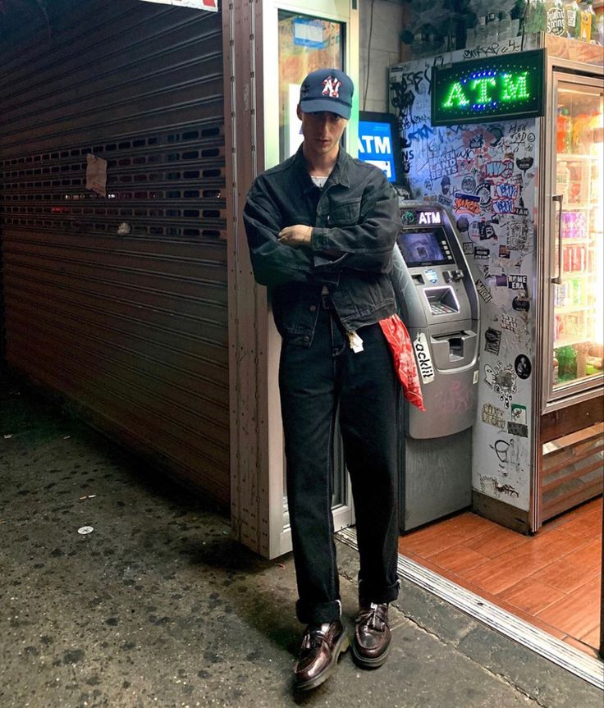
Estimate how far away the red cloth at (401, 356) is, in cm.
285.7
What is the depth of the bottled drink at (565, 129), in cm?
428.9
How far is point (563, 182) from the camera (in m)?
4.277
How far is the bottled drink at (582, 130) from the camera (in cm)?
439.8
